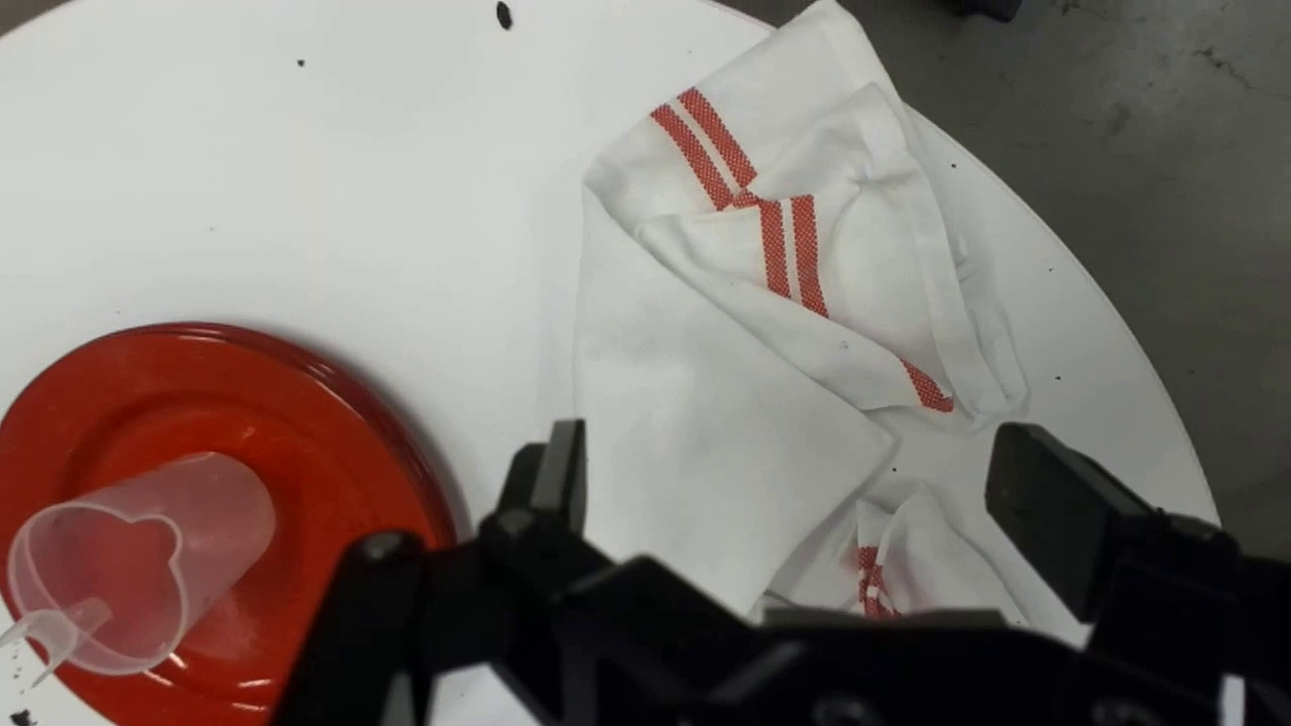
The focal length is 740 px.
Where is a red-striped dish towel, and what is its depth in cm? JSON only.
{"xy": [778, 316], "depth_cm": 35.8}
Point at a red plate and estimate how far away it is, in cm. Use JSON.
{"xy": [163, 391], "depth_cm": 37.8}
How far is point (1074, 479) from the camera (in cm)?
13.5
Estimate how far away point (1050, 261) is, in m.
0.337
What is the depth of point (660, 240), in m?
0.358
